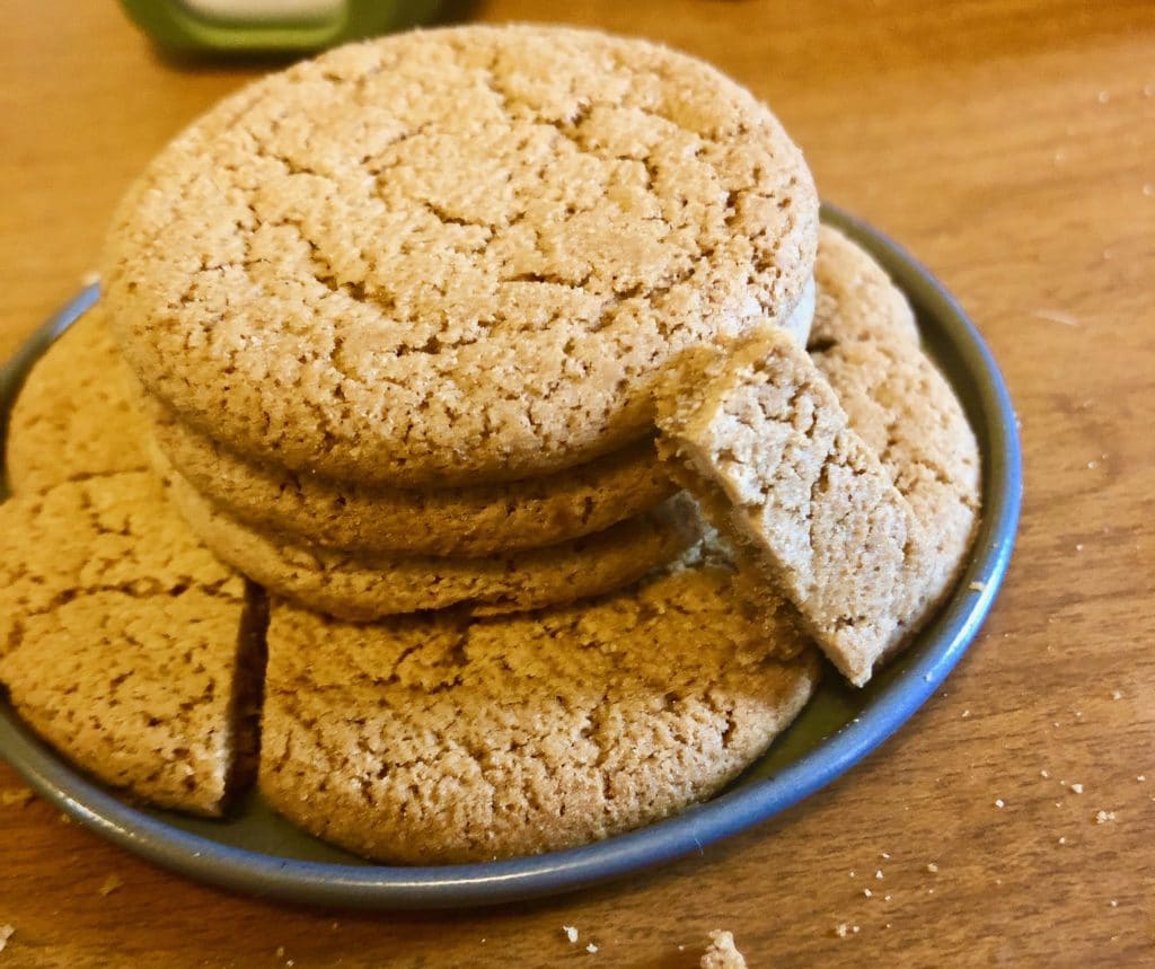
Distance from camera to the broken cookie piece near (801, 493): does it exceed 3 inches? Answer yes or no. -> yes
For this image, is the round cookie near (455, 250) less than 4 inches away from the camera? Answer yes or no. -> no
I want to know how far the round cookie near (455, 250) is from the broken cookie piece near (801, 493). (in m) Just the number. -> 0.049
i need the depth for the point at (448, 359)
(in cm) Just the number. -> 16.3
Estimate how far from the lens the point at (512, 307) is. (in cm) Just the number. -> 16.7
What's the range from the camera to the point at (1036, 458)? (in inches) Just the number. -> 8.1
